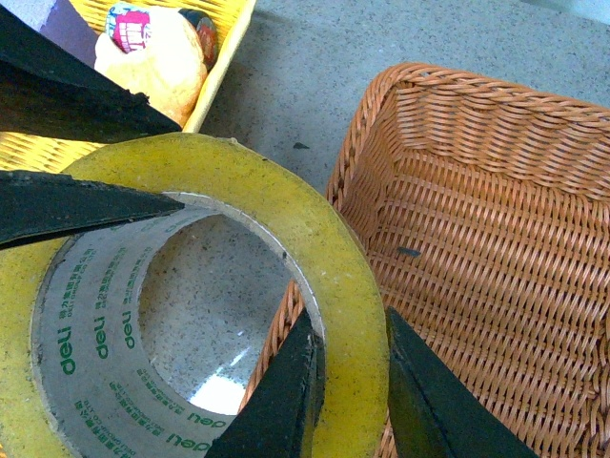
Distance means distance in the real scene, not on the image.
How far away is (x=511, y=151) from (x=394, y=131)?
0.086m

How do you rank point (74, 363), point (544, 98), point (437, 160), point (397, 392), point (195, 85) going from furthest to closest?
point (437, 160), point (195, 85), point (544, 98), point (74, 363), point (397, 392)

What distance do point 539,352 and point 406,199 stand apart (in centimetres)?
13.8

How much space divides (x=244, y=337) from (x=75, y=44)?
0.914 feet

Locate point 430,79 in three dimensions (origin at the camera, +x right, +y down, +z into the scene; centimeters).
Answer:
(8.4, -10.3, 25.3)

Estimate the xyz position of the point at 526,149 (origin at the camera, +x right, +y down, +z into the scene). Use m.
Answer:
(0.158, -0.060, 0.269)

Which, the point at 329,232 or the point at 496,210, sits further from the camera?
the point at 496,210

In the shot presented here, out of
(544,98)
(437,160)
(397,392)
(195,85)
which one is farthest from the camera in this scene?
(437,160)

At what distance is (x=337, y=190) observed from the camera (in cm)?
23.8

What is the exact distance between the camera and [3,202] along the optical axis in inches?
2.64

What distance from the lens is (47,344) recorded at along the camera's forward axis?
0.101 m

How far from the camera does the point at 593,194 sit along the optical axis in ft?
0.914

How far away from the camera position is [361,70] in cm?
33.7

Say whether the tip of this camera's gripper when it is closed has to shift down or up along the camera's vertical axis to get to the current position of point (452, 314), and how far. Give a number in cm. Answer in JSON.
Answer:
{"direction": "down", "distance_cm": 3.4}

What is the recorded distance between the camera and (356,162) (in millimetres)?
243

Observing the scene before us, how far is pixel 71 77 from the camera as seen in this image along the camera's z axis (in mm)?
79

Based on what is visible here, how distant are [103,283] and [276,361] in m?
0.075

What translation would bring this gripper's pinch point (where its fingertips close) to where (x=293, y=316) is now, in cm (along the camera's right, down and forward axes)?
(-1.5, 2.4, 11.6)

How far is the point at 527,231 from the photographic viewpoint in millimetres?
275

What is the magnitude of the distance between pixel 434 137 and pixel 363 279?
0.753 feet

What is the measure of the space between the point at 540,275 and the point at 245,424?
269 millimetres

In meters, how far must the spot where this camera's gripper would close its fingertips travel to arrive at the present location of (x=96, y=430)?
0.074

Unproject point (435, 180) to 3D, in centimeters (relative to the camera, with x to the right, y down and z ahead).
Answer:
(9.9, -4.1, 29.1)

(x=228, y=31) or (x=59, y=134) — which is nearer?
(x=59, y=134)

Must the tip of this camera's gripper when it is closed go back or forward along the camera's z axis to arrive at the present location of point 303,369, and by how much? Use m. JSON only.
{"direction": "back", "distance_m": 0.026}

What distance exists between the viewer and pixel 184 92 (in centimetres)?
27.2
